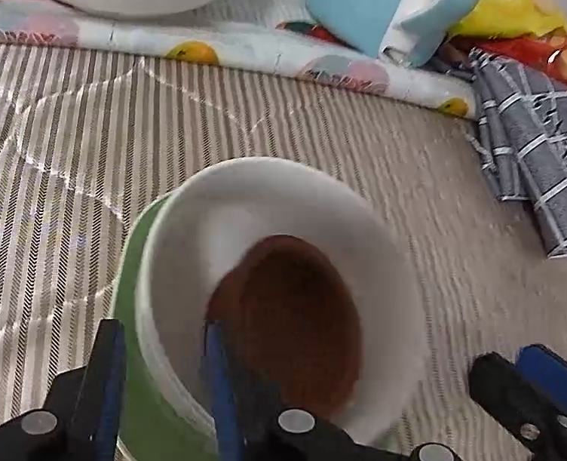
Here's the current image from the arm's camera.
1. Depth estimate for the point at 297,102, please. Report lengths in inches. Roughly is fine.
14 in
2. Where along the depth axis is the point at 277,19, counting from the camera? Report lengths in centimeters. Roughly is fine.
40 cm
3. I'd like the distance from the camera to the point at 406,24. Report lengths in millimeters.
356 mm
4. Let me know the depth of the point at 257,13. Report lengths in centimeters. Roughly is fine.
39 cm
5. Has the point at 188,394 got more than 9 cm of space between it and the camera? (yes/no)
yes
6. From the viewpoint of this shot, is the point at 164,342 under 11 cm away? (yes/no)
no
